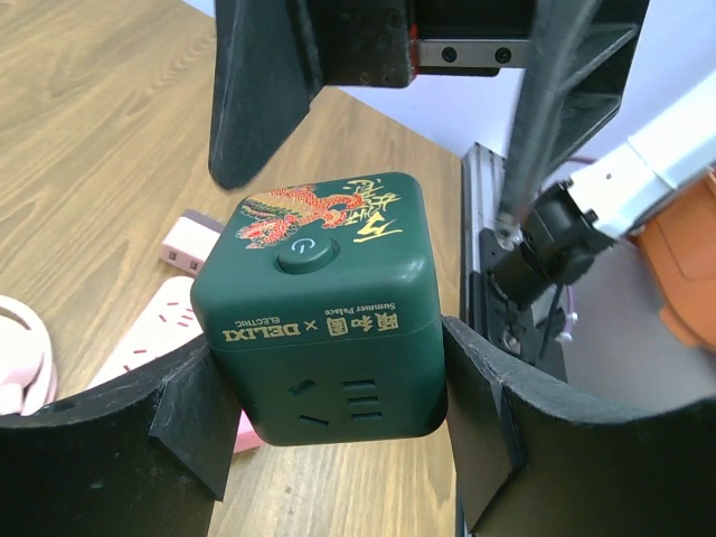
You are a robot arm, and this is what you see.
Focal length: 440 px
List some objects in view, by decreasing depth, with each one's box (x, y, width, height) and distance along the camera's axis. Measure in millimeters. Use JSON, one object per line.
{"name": "orange chair", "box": [637, 170, 79, 182], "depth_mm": 711}
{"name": "pink power strip", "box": [87, 276, 177, 177], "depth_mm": 294}

